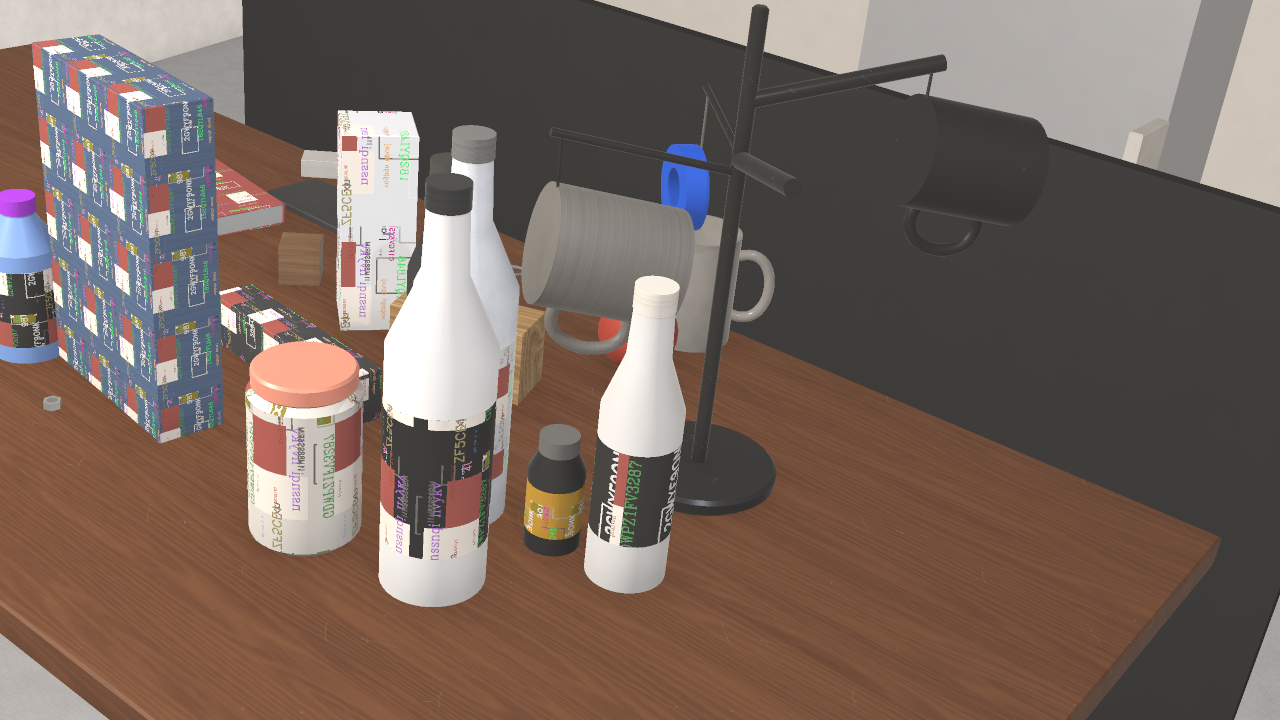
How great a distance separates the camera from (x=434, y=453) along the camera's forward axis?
38.63 inches

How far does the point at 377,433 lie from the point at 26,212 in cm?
34.3

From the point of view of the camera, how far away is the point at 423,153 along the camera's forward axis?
85.60 inches

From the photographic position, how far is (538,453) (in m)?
1.086

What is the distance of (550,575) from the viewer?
3.563ft

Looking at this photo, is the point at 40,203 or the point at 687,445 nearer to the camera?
the point at 687,445

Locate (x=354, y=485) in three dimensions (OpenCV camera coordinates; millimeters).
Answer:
(-205, 90, 1072)

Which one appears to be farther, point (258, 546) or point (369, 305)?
point (369, 305)

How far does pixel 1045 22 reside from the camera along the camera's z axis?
12.594ft

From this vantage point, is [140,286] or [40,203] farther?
[40,203]

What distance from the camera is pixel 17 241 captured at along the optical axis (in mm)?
1236

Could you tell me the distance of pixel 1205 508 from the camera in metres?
1.595

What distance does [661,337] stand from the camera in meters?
0.999

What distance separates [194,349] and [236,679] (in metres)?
0.320

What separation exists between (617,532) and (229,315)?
0.464 meters

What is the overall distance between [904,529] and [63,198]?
724 mm

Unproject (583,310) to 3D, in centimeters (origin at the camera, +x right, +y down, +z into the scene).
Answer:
(-4.1, -3.6, 109.6)
